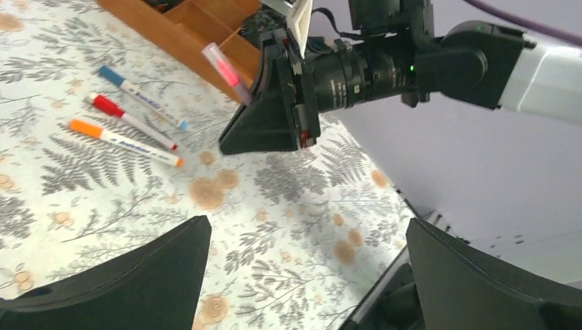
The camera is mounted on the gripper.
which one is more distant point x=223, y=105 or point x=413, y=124 point x=413, y=124
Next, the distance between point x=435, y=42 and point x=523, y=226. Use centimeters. 52.5
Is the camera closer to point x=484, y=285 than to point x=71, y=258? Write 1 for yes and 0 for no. 1
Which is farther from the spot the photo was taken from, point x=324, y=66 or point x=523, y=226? point x=523, y=226
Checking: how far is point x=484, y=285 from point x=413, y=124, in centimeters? 68.0
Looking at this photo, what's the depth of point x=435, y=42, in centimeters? 30.1
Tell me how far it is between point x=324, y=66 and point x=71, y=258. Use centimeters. 28.7
